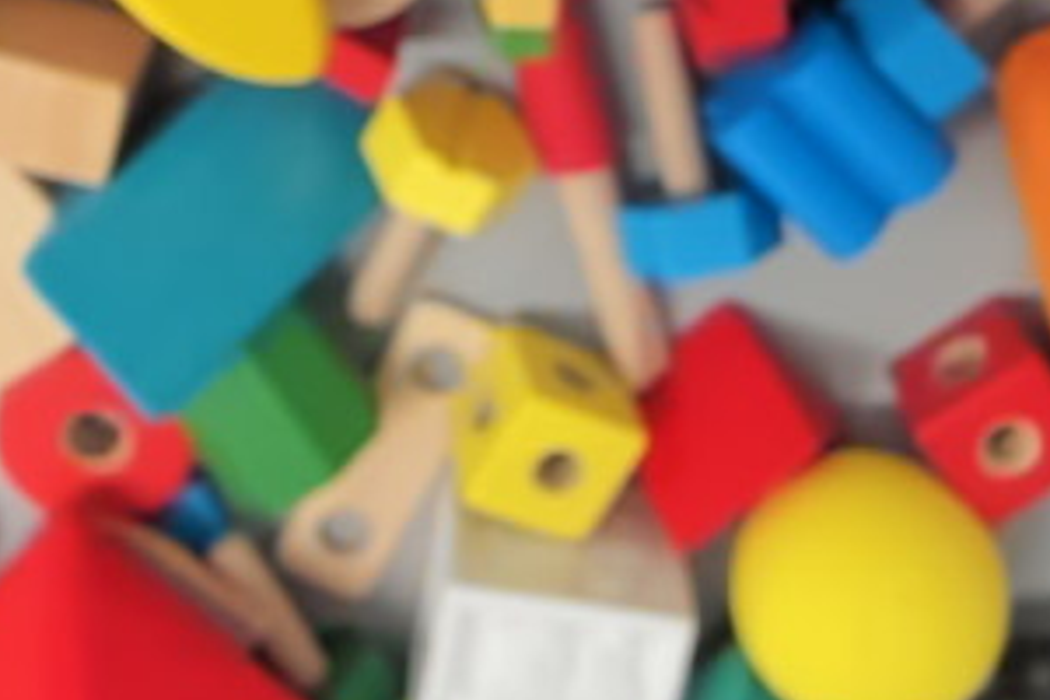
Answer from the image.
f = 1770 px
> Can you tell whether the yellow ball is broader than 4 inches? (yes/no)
no
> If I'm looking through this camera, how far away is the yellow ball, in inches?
14.9 inches, roughly.
